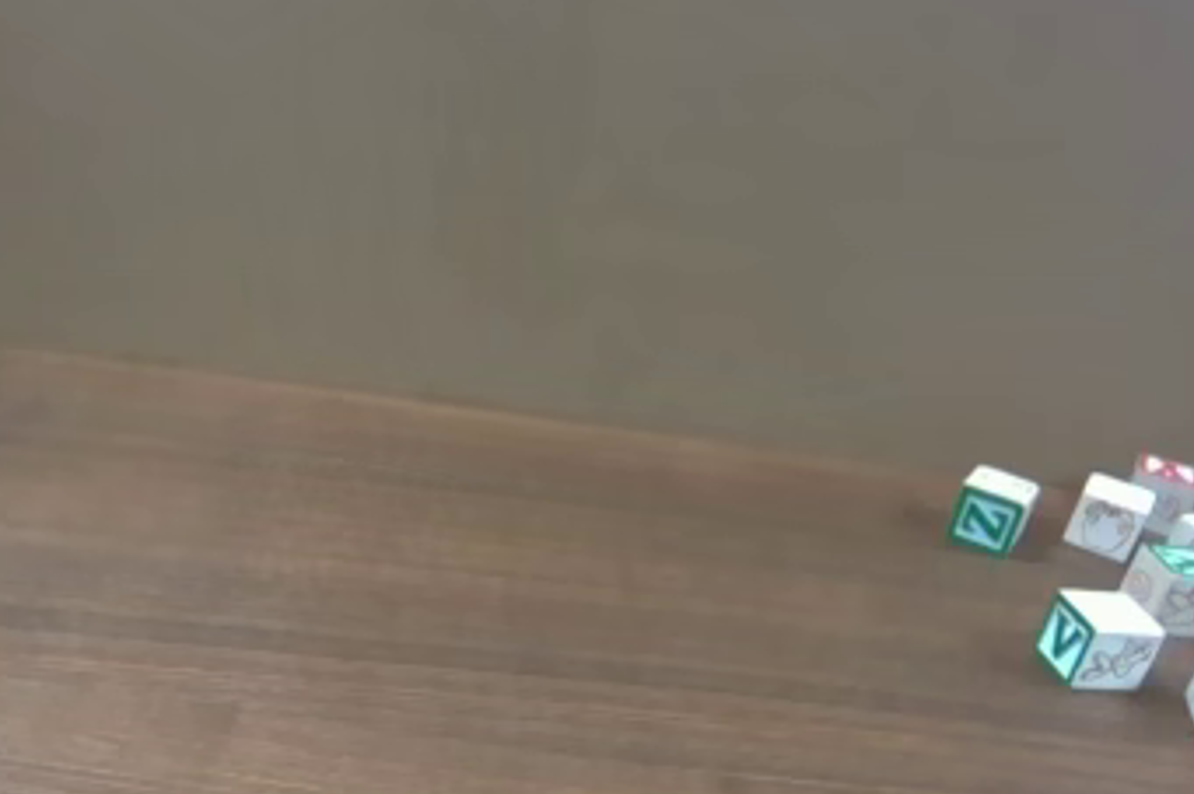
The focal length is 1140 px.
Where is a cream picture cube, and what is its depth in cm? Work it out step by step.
Pixel: (1104, 634)
Edges: (1075, 688), (1120, 597)
Span in pixels = sqrt((1120 - 1075)^2 + (688 - 597)^2) = 102 px
Physical span ≈ 4.1 cm
Depth = focal length * physical span / span in pixels = 1140 * 4.1 / 102 = 45.8 cm
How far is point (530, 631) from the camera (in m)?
0.445
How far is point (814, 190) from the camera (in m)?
0.561
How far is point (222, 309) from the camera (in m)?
0.616
